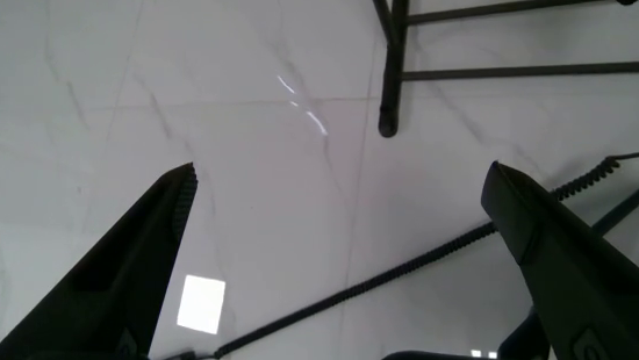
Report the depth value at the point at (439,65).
84.6 cm
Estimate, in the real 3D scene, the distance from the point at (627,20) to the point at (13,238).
168.1 cm
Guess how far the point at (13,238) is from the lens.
115.0 cm
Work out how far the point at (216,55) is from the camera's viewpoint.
106.9 cm
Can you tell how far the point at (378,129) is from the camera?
85.7 cm
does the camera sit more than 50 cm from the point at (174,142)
yes
